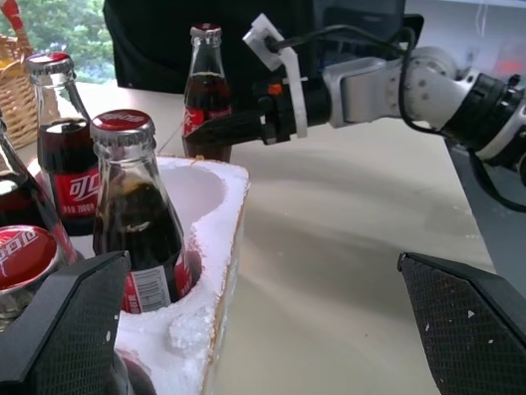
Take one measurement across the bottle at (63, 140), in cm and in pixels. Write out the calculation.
True size: about 12.0 cm
Endpoints: (47, 54), (81, 234)
Size in the image = sqrt((81 - 47)^2 + (234 - 54)^2) = 183 px
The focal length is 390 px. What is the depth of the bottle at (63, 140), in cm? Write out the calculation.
Distance from the camera = focal length * true size / size in the image = 390 * 12.0 / 183 = 25.6 cm
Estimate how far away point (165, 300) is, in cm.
21.0
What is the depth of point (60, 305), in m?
0.069
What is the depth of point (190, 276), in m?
0.219
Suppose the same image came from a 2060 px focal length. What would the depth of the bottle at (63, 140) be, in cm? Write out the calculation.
Distance from the camera = focal length * true size / size in the image = 2060 * 12.0 / 183 = 135.1 cm
